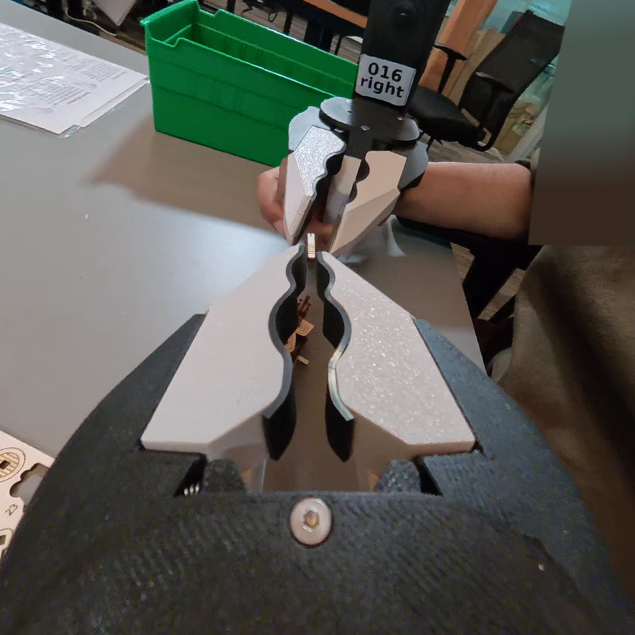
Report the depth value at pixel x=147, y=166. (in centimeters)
Close to 32.8 centimeters.

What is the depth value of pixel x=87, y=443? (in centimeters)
Estimated at 6.7 centimeters.

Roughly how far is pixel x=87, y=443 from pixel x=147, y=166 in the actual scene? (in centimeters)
Approximately 33.8 centimeters.

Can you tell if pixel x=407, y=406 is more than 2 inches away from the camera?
Yes

